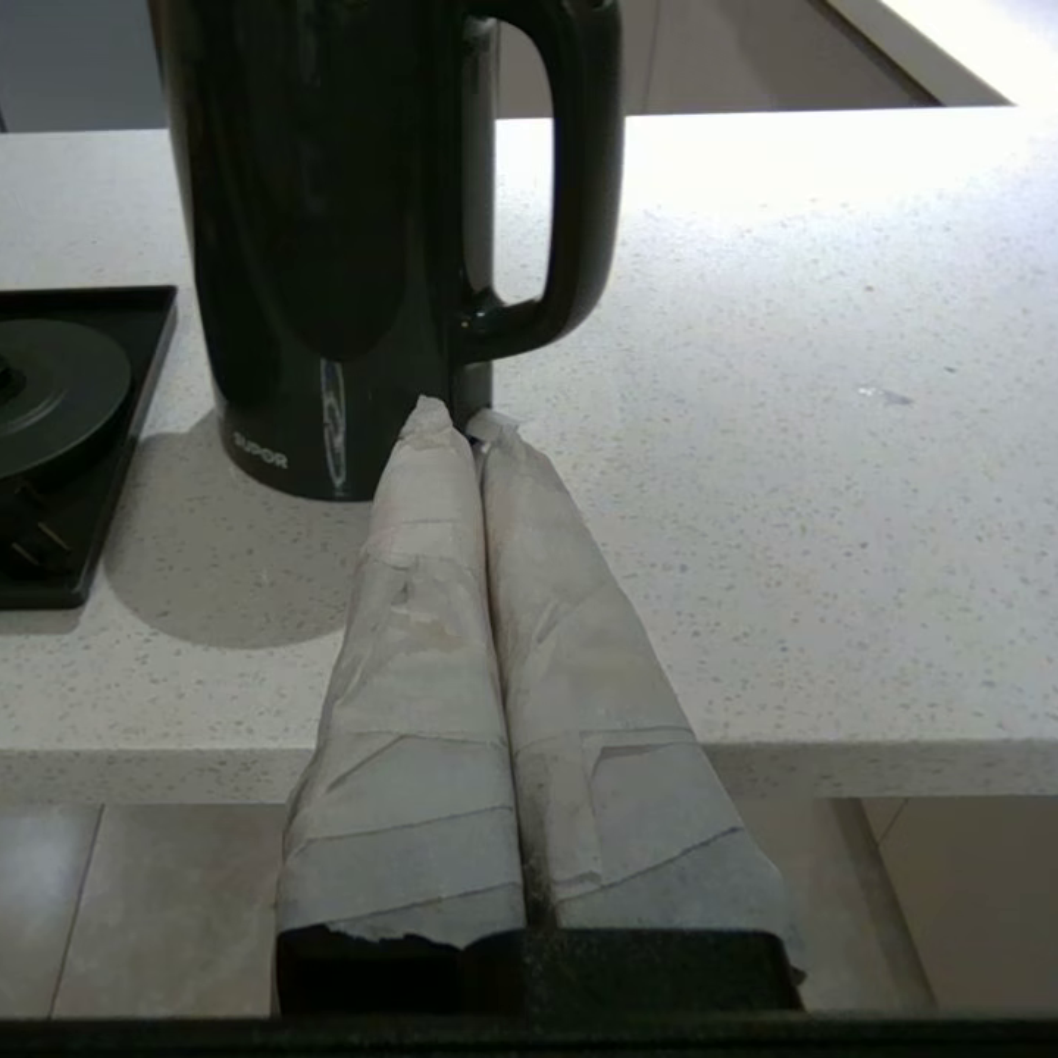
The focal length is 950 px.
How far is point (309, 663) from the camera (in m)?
0.373
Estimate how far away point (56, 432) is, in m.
0.448
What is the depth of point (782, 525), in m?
0.414
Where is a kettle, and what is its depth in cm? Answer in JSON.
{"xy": [328, 93], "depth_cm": 31.3}
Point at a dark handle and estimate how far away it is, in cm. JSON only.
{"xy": [589, 156], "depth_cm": 30.5}
